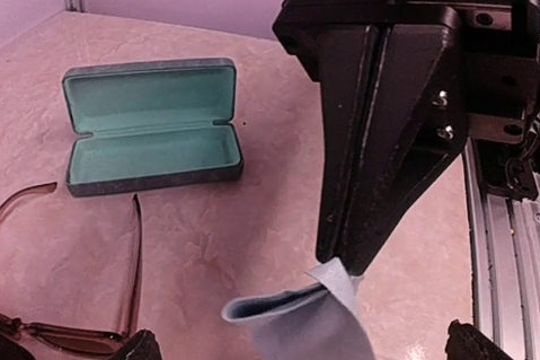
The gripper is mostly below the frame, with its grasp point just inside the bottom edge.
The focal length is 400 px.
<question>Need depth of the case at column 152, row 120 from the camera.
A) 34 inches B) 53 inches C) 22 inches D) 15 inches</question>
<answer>D)</answer>
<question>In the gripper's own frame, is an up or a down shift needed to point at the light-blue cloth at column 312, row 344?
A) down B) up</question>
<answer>A)</answer>
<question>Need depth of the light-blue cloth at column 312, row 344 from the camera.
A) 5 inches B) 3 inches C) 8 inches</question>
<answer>A)</answer>
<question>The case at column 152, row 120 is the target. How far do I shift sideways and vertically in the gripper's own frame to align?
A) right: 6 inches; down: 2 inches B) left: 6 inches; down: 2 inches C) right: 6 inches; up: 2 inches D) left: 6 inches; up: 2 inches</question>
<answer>B)</answer>
